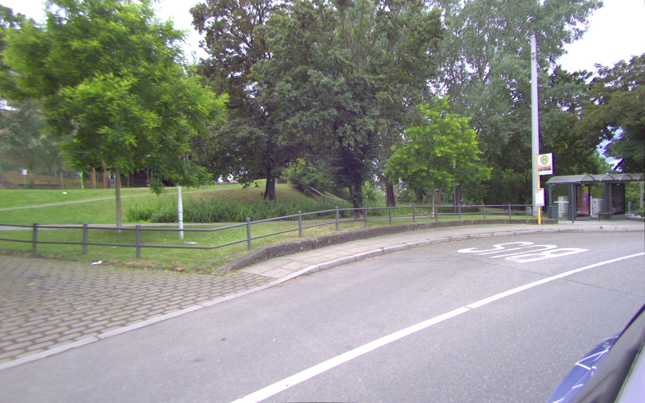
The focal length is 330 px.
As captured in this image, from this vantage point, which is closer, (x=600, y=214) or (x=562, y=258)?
(x=562, y=258)

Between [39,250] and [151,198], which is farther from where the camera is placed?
[151,198]

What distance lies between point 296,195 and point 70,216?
18.9 meters

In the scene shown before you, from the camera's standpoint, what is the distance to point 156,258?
23.1 feet

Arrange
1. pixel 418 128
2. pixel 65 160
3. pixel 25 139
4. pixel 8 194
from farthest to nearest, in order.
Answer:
pixel 25 139, pixel 8 194, pixel 418 128, pixel 65 160

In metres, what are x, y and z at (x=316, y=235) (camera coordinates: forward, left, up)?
(8.81, 0.04, -0.97)

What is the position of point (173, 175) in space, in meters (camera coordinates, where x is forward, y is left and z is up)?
(10.91, 4.74, 0.69)

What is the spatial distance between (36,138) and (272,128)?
20.3 meters

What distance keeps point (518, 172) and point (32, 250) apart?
48.0 m

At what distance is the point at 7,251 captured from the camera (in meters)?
8.00

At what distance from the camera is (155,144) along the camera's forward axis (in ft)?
36.2

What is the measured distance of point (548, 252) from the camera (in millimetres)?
8790

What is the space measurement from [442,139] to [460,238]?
8709mm

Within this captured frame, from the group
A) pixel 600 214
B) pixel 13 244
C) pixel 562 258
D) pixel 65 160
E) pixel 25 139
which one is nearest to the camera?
pixel 562 258

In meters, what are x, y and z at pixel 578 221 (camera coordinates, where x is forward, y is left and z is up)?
(17.72, -13.84, -1.23)

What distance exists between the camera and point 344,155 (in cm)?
1286

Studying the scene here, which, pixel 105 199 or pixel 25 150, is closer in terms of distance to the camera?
pixel 105 199

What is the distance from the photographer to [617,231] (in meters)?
14.2

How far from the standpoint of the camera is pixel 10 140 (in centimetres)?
2603

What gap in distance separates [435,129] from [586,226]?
8.35 m

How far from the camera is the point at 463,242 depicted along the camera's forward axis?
34.9 ft

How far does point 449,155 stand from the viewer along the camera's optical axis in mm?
18235

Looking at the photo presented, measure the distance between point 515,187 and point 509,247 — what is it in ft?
151
